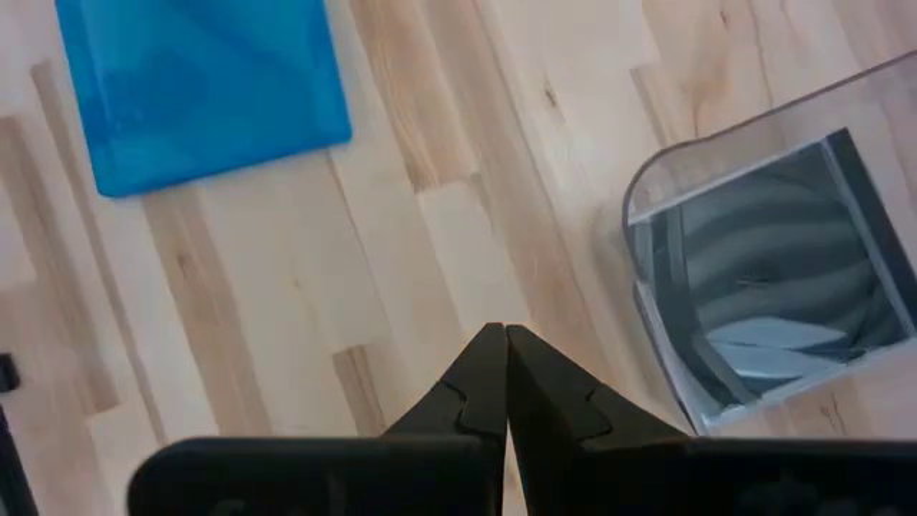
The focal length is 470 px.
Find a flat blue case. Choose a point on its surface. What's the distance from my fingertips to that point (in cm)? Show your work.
Where the fingertips would meet: pixel (504, 340), depth ≈ 10.9 cm
Flat blue case: pixel (201, 79), depth ≈ 30.3 cm
Ahead = object depth − fingertip depth = 30.3 − 10.9 = 19.4 cm
Right of the fingertips ≈ -18.1 cm
Down from the fingertips ≈ -13.8 cm
Distance = √(ahead² + right² + down²) = √(19.4² + (-18.1)² + (-13.8)²) = 29.9 cm
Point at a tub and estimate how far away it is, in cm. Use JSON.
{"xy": [775, 280], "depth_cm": 25.8}
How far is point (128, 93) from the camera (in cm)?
30.6
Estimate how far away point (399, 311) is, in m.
0.302
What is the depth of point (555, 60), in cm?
29.5
